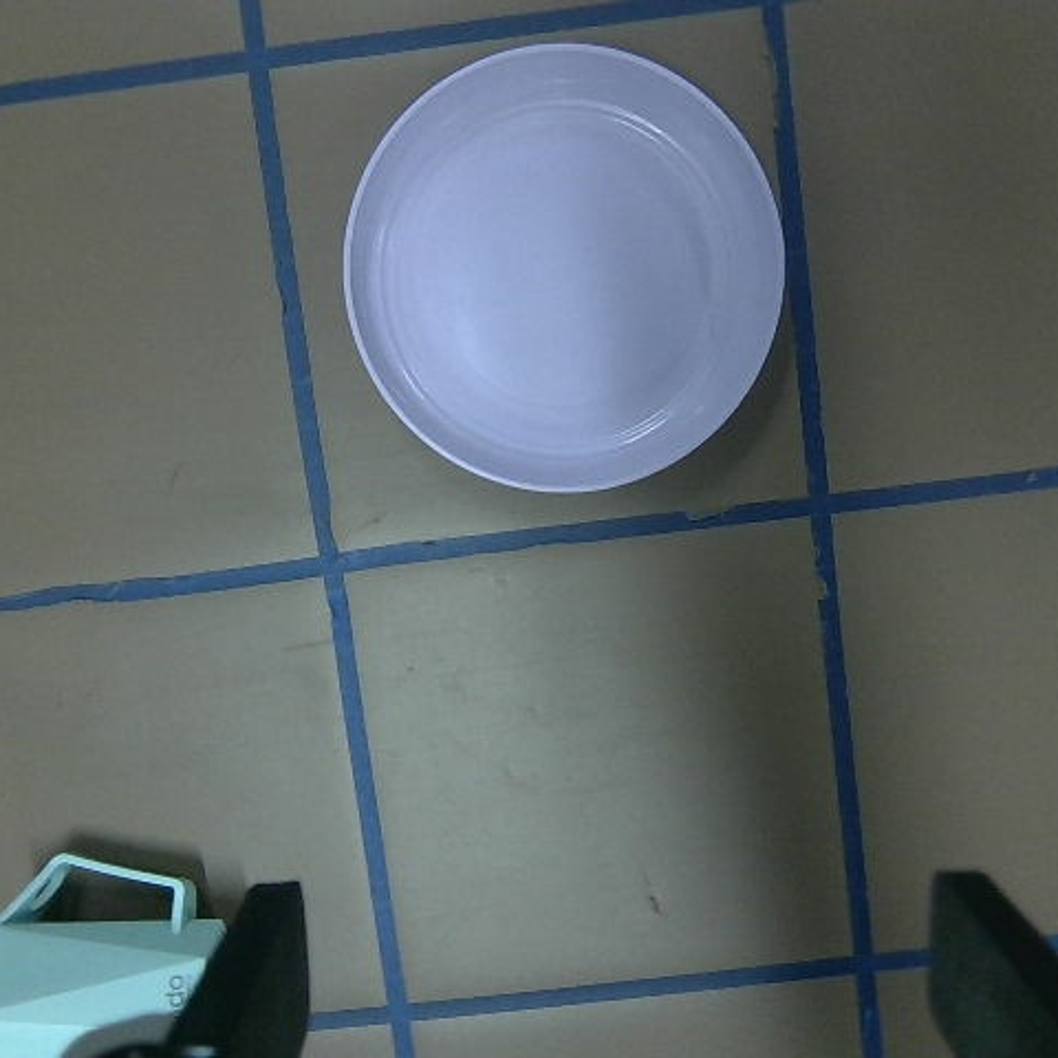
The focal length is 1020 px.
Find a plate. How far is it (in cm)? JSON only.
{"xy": [567, 263], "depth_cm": 48.5}
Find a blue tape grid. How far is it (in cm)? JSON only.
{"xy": [254, 60], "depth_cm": 48.2}
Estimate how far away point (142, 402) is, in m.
0.502
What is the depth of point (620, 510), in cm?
50.3
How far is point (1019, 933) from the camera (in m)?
0.126
